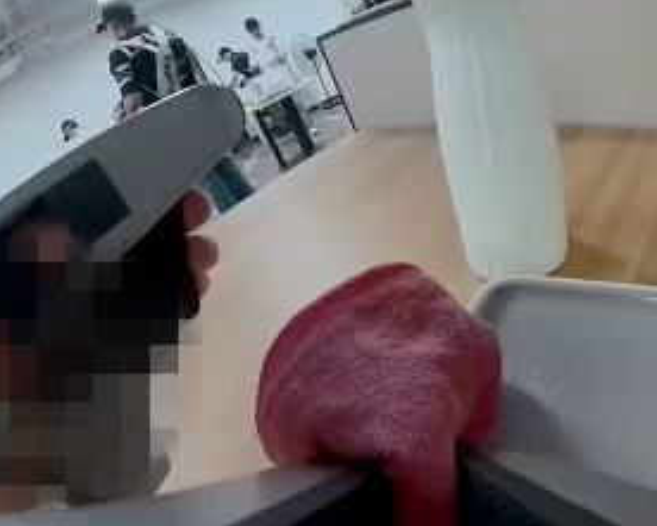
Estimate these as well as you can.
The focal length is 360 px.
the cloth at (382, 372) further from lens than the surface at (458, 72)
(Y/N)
N
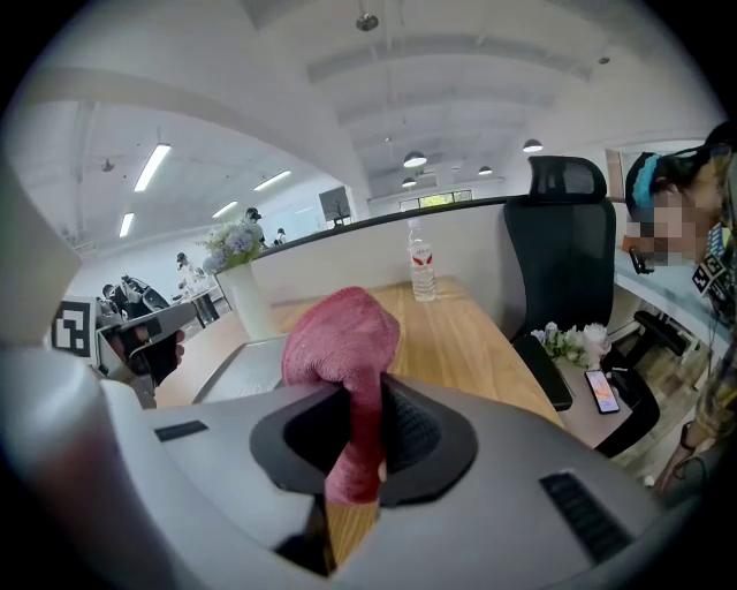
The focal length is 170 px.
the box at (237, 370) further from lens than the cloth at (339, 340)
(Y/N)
Y
